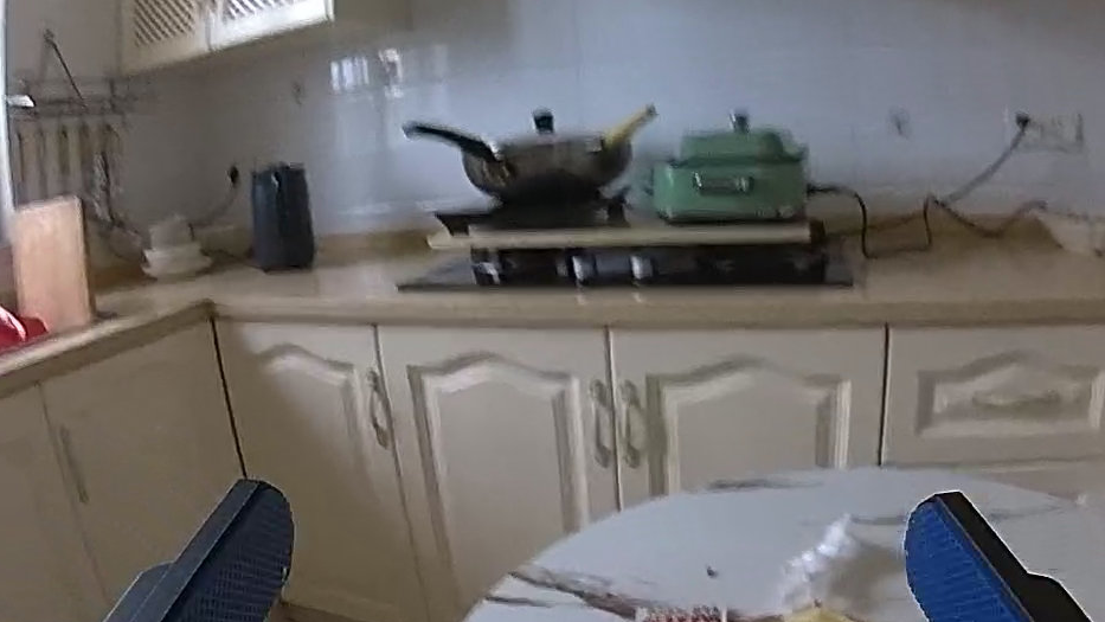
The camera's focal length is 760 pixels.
**Question:** If you faced the camera, which of your ears, right or left, would be farther from the green cooker at (725, 174)?
**Answer:** right

**Question:** Ignoring the half of the frame that the green cooker at (725, 174) is missing from, which half remains to look at, right or left?
**Answer:** right

